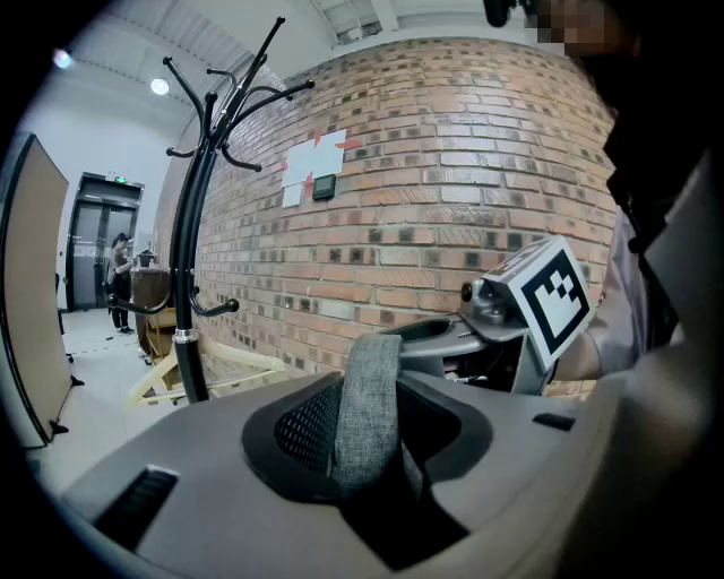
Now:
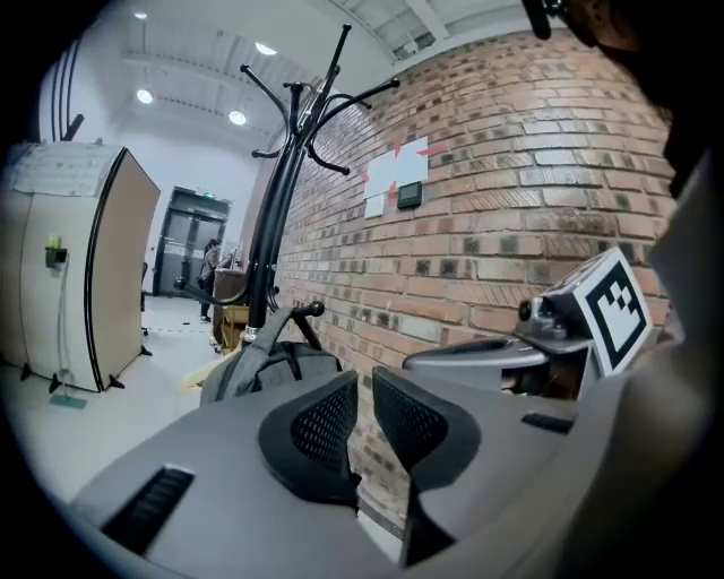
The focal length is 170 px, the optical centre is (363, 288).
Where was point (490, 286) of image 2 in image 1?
[390, 270]
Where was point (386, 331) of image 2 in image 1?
[308, 315]
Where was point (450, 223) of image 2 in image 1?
[358, 215]
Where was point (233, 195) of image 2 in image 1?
[145, 178]
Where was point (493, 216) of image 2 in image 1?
[395, 210]
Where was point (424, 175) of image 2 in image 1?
[339, 168]
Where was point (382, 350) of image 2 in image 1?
[308, 332]
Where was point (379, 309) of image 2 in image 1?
[300, 295]
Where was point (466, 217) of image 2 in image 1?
[372, 210]
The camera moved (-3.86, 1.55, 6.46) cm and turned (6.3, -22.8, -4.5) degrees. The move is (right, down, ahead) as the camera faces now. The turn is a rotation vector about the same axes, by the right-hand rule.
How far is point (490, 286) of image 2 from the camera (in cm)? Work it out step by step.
Match in image 1: (390, 270)
Lens distortion: too large to triangulate
Depth: about 34.6 cm
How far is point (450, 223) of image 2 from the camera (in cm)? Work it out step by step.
Match in image 1: (358, 215)
Lens distortion: too large to triangulate
Depth: about 42.5 cm
